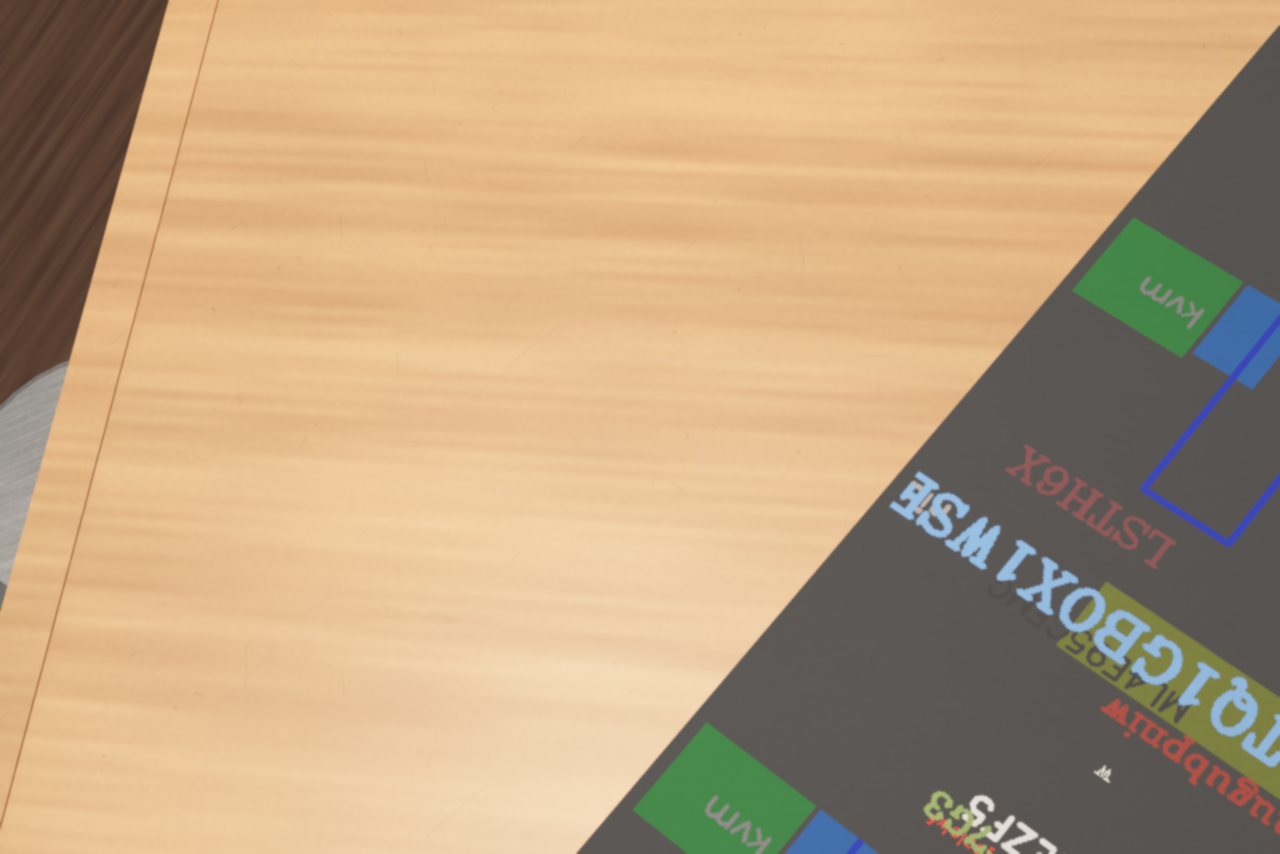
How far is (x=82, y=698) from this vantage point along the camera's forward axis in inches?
10.03

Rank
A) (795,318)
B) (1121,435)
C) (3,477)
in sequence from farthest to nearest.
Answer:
1. (3,477)
2. (795,318)
3. (1121,435)

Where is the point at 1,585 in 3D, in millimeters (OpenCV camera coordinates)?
(-132, 33, 446)

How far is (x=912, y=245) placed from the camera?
0.882ft

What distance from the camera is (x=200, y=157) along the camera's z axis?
0.29 metres

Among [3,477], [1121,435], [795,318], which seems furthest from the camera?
[3,477]

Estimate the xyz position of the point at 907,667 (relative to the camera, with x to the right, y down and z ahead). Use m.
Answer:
(0.029, 0.026, 0.231)

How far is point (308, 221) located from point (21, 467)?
0.20m

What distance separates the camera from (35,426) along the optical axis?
1.516ft

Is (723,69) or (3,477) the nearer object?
(723,69)

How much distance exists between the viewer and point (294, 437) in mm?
267

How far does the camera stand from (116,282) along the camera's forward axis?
28.1 centimetres

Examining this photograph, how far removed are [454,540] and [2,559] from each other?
0.22 meters

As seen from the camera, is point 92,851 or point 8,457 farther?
point 8,457

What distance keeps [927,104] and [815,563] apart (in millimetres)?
65

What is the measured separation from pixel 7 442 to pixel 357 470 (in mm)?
221

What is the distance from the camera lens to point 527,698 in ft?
0.81

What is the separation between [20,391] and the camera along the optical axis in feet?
1.53

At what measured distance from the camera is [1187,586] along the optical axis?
231 millimetres

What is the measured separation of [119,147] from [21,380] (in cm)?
8.0

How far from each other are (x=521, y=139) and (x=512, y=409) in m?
0.04

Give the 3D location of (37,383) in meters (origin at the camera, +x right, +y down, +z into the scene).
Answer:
(-0.130, -0.009, 0.467)
